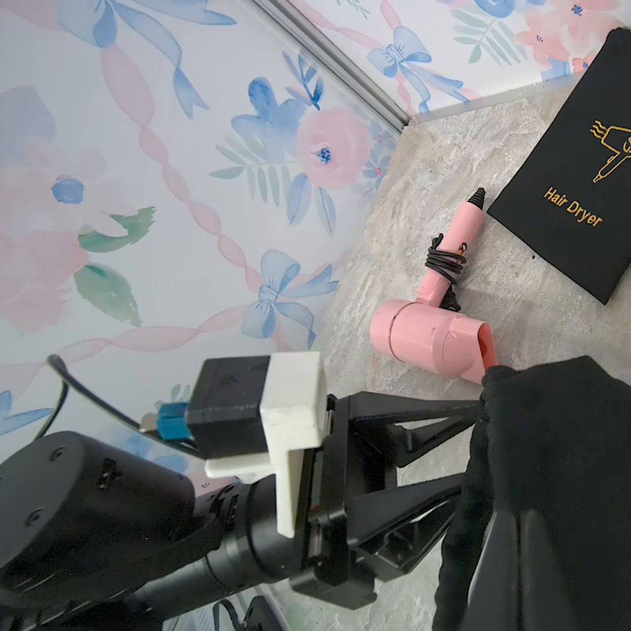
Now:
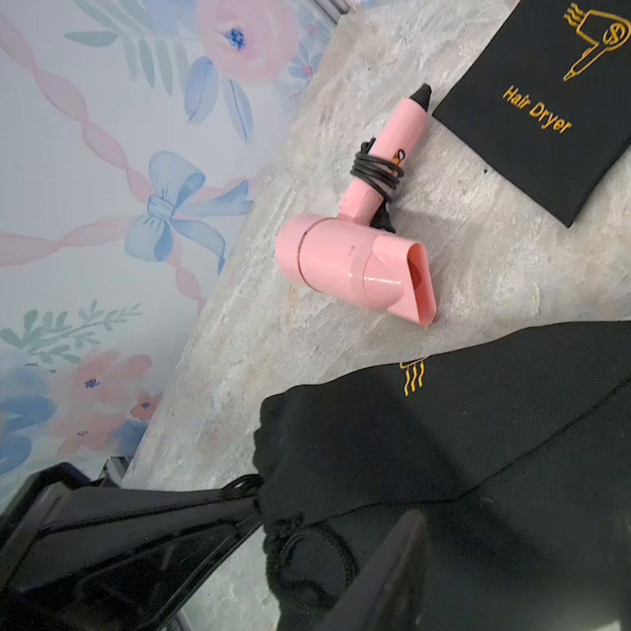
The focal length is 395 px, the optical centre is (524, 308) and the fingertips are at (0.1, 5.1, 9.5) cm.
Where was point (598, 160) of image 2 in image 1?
[626, 249]
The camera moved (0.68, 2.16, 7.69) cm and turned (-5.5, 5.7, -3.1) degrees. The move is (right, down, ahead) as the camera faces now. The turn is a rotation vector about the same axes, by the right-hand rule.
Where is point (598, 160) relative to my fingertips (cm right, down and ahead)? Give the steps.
Same point in image 1: (626, 249)
Lens distortion: small, but non-square pixels can throw off triangulation
Depth ≈ 30.6 cm
Right of the camera ≈ 5.7 cm
Down from the camera ≈ -10.7 cm
Offset = (right, down, depth) - fingertips = (5.7, -10.7, 30.6) - (0.1, 5.1, 9.5) = (5.6, -15.8, 21.1) cm
Would closing now pinch that exact spot? no
